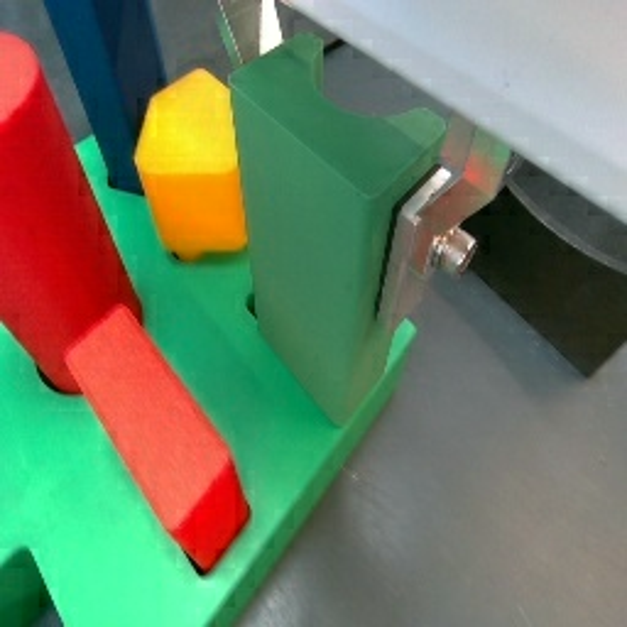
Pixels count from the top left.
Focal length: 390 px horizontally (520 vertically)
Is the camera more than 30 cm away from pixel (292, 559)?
No
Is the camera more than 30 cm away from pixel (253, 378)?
No
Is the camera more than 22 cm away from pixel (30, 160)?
No
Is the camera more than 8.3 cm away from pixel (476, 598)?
Yes
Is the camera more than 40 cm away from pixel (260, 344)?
No
